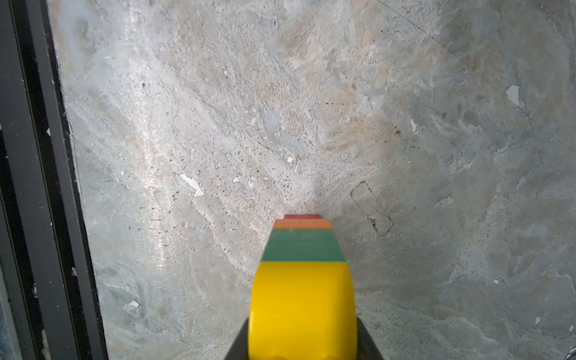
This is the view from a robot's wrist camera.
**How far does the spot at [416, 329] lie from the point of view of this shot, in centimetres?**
25.7 centimetres.

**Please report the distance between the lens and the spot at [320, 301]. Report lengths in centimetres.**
7.5 centimetres.

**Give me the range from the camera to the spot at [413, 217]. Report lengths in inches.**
9.6 inches.

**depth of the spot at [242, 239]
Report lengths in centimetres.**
22.2 centimetres.

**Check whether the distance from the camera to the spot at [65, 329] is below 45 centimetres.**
Yes.

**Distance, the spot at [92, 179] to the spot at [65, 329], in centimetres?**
12.0 centimetres.

